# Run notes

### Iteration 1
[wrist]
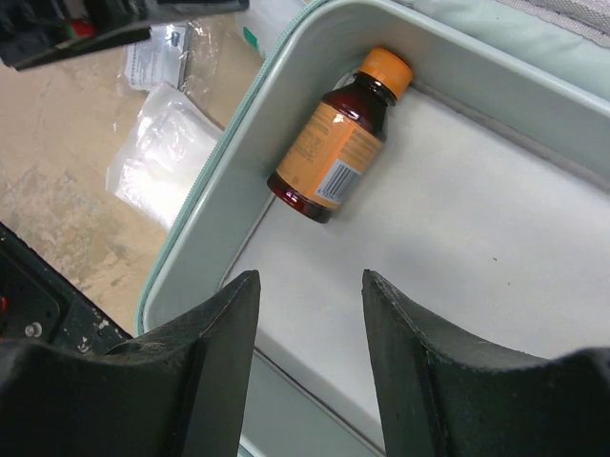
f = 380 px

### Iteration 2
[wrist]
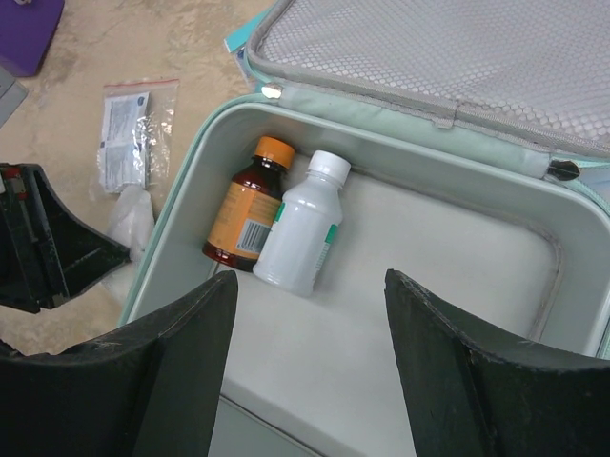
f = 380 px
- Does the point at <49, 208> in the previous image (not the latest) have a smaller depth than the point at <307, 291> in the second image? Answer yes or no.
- No.
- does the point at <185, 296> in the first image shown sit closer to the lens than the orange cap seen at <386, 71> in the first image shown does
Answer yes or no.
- No.

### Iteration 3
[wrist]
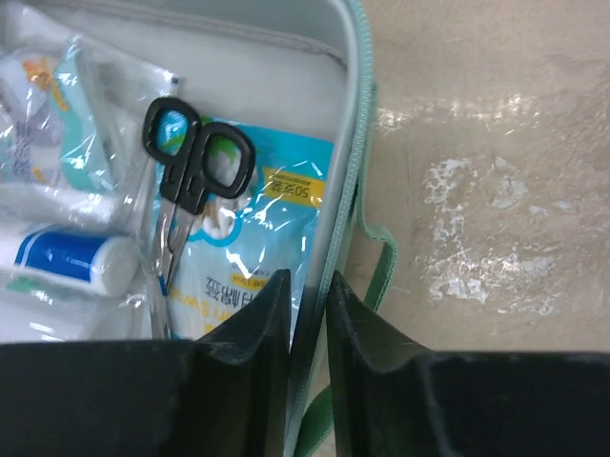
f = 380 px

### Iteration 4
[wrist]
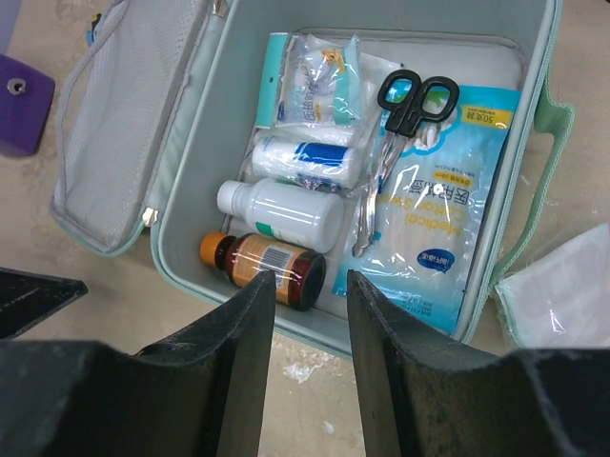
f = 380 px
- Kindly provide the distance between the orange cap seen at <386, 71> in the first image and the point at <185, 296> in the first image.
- Roughly 17.7 centimeters.

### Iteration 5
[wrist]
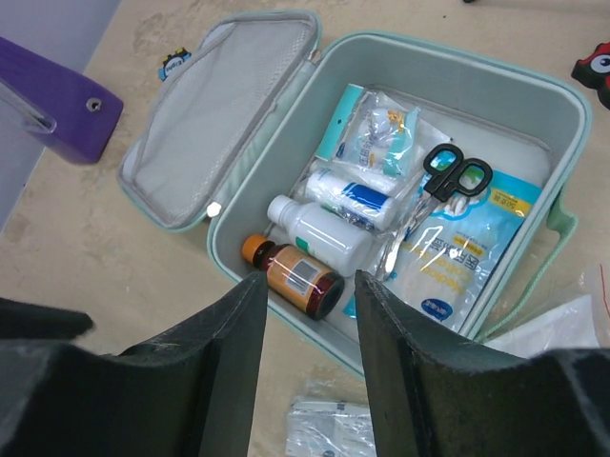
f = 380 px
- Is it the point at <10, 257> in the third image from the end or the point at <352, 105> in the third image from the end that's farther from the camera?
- The point at <10, 257> in the third image from the end.
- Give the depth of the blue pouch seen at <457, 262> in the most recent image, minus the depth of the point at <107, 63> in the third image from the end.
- 13.0 centimeters.
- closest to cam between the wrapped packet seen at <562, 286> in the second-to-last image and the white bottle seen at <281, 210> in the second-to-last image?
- The wrapped packet.
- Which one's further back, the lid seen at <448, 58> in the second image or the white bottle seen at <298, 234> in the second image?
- The white bottle.
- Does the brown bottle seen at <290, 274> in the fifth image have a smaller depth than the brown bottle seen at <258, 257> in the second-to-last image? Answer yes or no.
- No.
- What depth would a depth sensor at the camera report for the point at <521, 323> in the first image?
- Roughly 21.2 centimeters.
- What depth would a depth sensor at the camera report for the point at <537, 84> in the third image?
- Roughly 16.9 centimeters.
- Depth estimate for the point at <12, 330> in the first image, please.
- Roughly 34.3 centimeters.
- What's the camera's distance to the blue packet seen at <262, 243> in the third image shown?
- Roughly 17.5 centimeters.
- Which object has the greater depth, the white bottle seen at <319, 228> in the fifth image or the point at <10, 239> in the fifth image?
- The point at <10, 239> in the fifth image.
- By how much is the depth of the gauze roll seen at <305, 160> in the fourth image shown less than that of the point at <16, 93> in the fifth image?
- 15.8 centimeters.
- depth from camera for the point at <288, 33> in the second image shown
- Roughly 25.1 centimeters.
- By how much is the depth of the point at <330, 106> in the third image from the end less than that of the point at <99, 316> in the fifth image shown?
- 28.8 centimeters.
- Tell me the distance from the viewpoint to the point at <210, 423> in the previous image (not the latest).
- Roughly 6.3 centimeters.
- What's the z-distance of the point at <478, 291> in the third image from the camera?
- Roughly 19.2 centimeters.
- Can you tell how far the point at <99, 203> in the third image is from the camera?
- Roughly 17.8 centimeters.
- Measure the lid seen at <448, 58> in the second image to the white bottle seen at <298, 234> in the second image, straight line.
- Roughly 13.9 centimeters.
